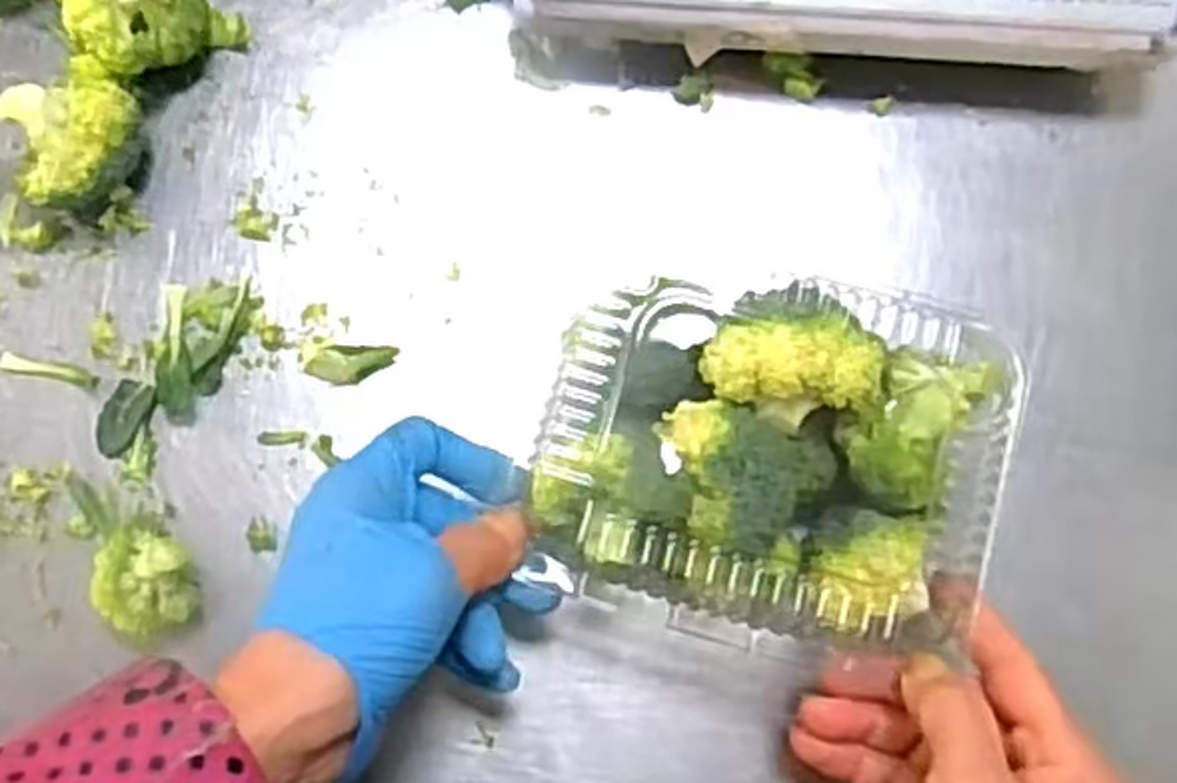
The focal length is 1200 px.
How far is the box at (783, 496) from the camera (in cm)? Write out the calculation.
Opposite edges: (529, 464), (1009, 464)
True size ≈ 17.5 cm
Size in pixels = 1009 - 529 = 480 px
Distance from the camera = focal length × true size / size in pixels = 1200 × 17.5 / 480 = 43.8 cm
